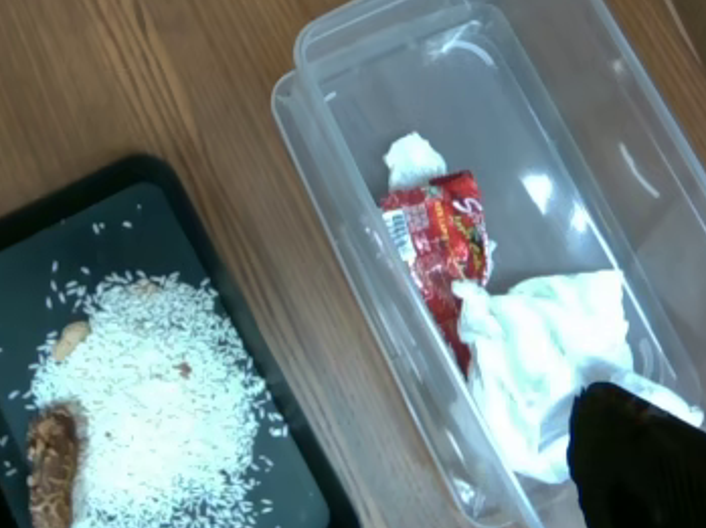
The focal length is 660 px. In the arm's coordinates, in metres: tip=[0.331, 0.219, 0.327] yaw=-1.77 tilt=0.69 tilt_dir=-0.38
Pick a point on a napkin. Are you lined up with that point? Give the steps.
Napkin: at (543, 344)
Where the gripper would land, going straight down: (183, 344)
Error right in the image ≈ 0.221 m
Error up in the image ≈ 0.001 m
Image right, in the arm's axes = (cos(yaw), sin(yaw)) = (cos(-1.77), sin(-1.77)) = (-0.198, -0.980)
Image up, in the arm's axes = (-sin(yaw), cos(yaw)) = (0.980, -0.198)
Move = error right · image right + error up · image up = 0.221 · (-0.198, -0.980) + 0.001 · (0.980, -0.198) = (-0.043, -0.217) m
Goal = tip + move = (0.331, 0.219) + (-0.043, -0.217) = (0.288, 0.002) m
Length of the move = √((-0.043)² + (-0.217)²) = 0.221 m
Lined up (within 0.02 m)? 0.221 ≥ 0.02, so no
